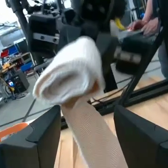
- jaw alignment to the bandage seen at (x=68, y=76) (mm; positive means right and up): [-14, 23]
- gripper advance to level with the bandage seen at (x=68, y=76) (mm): 10
